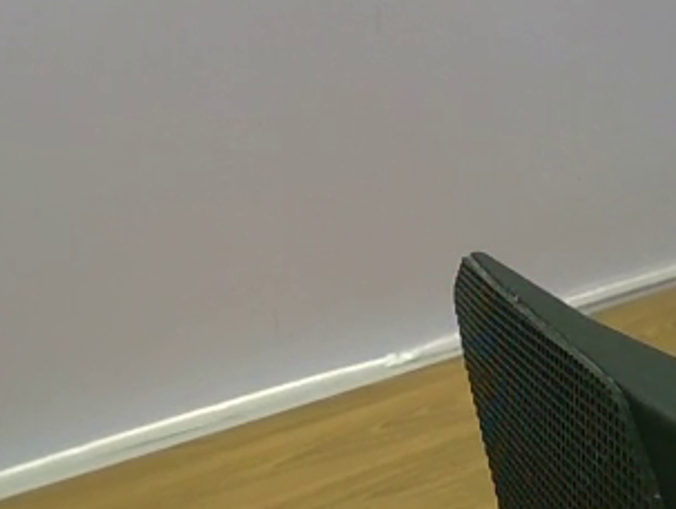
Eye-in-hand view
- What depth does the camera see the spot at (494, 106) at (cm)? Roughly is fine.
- ~82 cm
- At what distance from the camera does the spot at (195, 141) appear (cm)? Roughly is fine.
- ~72 cm
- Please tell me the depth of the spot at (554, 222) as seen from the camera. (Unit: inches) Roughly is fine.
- ~35 in
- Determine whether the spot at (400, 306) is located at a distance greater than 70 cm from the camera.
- yes
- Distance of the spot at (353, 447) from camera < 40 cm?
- no
